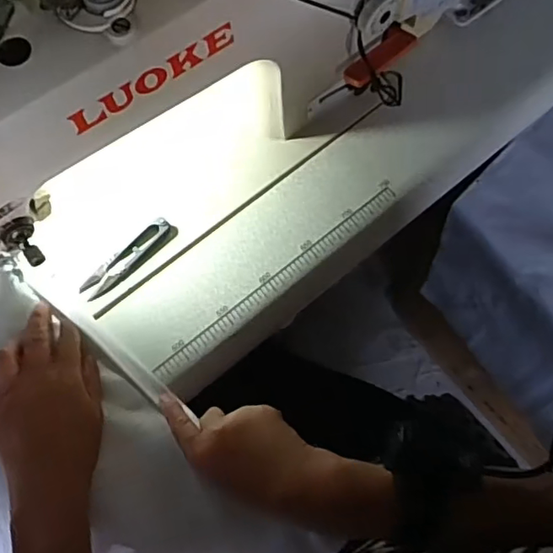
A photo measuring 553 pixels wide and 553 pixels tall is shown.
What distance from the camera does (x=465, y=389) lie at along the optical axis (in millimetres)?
1260

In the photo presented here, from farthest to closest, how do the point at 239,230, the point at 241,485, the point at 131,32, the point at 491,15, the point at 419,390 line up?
the point at 419,390, the point at 491,15, the point at 239,230, the point at 241,485, the point at 131,32

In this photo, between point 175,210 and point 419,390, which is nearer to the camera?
point 175,210

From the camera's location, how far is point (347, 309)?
137.7 cm

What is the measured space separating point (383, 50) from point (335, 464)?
1.252ft

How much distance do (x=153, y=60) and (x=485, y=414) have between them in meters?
1.13

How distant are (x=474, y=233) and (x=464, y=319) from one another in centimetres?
22.2

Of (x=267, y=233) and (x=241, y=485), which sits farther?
(x=267, y=233)

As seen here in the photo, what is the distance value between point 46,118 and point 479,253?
2.087 feet

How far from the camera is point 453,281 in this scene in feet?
3.05

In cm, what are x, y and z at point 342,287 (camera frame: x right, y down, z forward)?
(16.3, 2.6, 137.9)

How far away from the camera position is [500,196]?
2.546ft

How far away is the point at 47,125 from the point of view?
0.35 m

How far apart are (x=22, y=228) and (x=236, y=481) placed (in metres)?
0.25

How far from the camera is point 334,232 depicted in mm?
546

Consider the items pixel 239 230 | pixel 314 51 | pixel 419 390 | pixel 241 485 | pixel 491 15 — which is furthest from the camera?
pixel 419 390

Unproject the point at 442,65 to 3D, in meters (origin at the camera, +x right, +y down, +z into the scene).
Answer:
(0.184, -0.233, 0.619)

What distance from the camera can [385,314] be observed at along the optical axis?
1.34 m

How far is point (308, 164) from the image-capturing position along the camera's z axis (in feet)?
1.86

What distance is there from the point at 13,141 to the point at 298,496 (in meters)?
0.31

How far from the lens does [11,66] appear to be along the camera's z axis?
342mm

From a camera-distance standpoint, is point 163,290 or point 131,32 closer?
point 131,32

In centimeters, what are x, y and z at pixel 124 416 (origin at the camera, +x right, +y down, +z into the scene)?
(-13.3, 12.2, 48.8)
